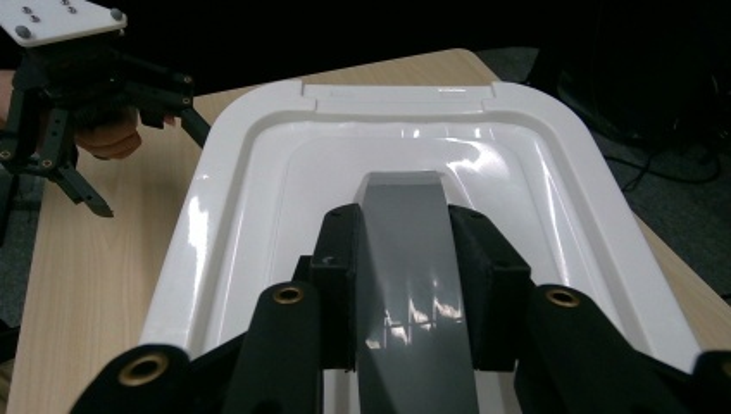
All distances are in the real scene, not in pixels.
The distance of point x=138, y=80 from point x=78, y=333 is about 0.22 m.
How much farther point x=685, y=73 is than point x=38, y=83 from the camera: 1.02 m.
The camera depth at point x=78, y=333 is 0.32 m.
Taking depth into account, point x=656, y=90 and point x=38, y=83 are 1.73 m apart.
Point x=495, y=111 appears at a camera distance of 0.17 m.
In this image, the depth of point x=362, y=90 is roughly 0.18 m.
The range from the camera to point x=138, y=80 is 0.30 m.
